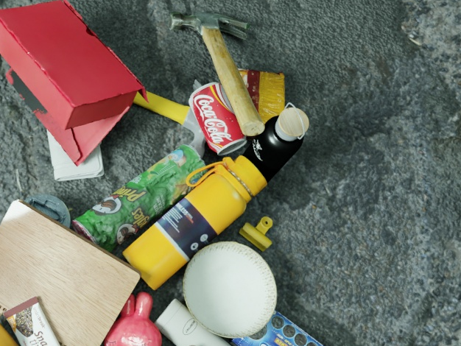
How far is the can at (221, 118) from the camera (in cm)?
107.1
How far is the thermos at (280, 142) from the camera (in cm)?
100.8
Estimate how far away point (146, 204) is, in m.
1.004
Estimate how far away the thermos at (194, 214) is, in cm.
100.4
